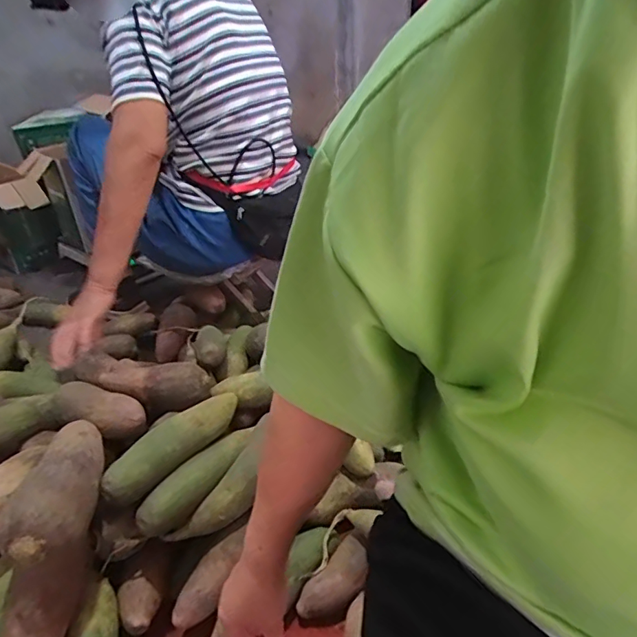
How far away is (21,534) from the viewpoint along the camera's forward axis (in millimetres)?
476

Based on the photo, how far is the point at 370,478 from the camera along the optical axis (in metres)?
0.713

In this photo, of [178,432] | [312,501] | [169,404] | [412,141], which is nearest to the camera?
[412,141]

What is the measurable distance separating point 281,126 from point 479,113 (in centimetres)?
91.1

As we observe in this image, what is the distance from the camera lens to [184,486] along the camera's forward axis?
2.010 ft

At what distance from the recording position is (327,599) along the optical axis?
23.99 inches

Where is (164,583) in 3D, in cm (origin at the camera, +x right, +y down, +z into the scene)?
(-20.3, 35.1, 64.9)

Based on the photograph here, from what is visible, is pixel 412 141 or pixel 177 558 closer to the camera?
pixel 412 141

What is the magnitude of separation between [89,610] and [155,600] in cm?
7.5

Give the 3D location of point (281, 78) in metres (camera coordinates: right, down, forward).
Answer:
(-0.077, -0.494, 1.010)

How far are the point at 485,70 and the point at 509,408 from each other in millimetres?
129

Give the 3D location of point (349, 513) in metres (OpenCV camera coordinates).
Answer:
(0.041, 0.262, 0.658)

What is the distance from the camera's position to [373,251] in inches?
7.81

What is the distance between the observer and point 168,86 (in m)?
0.836

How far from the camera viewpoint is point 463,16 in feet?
0.557

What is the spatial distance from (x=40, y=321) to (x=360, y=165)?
125.3cm

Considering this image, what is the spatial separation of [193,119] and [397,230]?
80.5 centimetres

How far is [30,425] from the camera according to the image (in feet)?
2.301

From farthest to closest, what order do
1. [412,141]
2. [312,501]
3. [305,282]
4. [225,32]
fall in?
[225,32], [312,501], [305,282], [412,141]

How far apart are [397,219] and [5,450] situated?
0.714 meters

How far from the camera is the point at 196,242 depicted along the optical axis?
99.5cm

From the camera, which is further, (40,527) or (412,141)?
(40,527)

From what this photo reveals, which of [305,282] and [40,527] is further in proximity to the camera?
[40,527]
